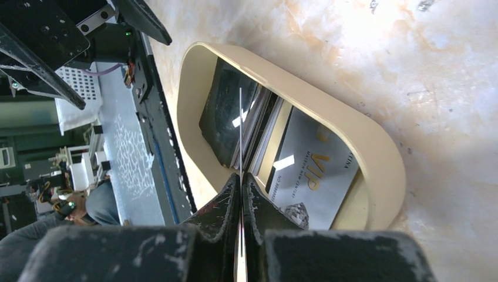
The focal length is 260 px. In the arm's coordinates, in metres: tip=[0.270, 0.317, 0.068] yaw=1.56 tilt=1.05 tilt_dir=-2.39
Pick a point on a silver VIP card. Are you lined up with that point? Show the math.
Silver VIP card: pixel (311, 176)
Spot straight below the gripper: (290, 165)
Offset right in the image ≈ 0.018 m
Offset up in the image ≈ -0.004 m
Image right, in the arm's axes = (cos(yaw), sin(yaw)) = (cos(1.56), sin(1.56)) = (0.011, 1.000)
Image up, in the arm's axes = (-sin(yaw), cos(yaw)) = (-1.000, 0.011)
Move = offset right · image right + offset up · image up = 0.018 · (0.011, 1.000) + (-0.004) · (-1.000, 0.011) = (0.004, 0.018) m
Target = tip + move = (0.270, 0.317) + (0.004, 0.018) = (0.274, 0.335) m
Length of the move = √(0.004² + 0.018²) = 0.018 m
Lined up (within 0.02 m)? 0.018 < 0.02, so yes
